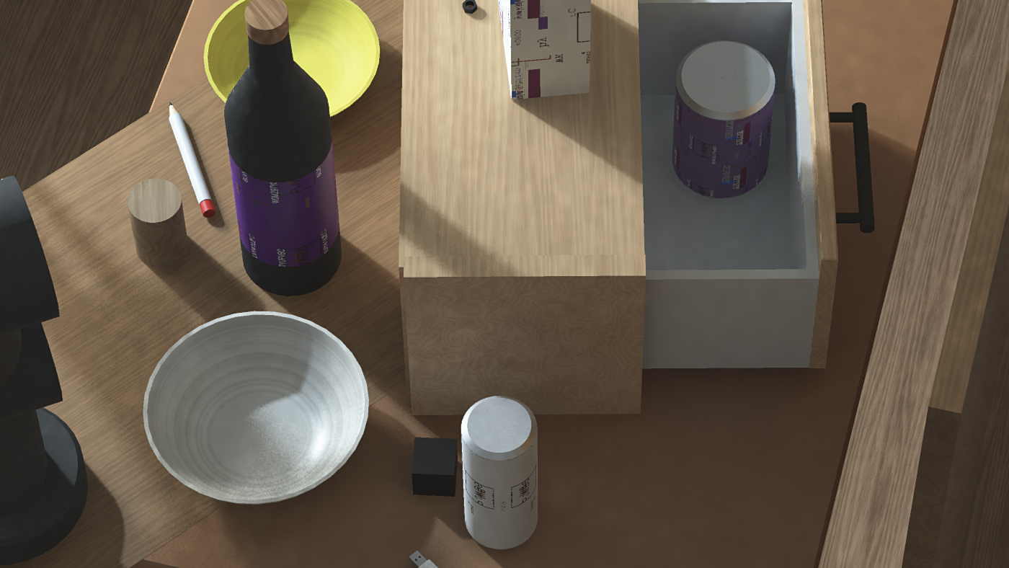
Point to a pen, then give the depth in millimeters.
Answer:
(191, 163), 2801 millimeters

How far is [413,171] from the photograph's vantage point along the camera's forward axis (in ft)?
8.466

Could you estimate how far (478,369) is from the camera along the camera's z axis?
2.631 metres

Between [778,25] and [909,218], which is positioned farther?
[909,218]

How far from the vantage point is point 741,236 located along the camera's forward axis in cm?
274.5

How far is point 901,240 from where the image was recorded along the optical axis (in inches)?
140.38

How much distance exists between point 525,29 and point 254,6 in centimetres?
19.2

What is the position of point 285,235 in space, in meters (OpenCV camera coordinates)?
(-0.162, -0.036, 2.676)

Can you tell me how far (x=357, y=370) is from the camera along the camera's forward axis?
8.710 ft

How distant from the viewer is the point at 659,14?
2.734 metres

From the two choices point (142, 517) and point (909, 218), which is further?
point (909, 218)

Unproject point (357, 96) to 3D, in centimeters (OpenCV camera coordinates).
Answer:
(-11.5, -14.5, 281.1)

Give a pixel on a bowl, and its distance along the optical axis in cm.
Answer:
(256, 407), 268.5 cm

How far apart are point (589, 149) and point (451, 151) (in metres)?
0.099

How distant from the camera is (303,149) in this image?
2.595 meters

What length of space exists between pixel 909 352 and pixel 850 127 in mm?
704

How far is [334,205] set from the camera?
269.1cm

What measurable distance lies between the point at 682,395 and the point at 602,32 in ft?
0.909

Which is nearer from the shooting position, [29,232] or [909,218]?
[29,232]
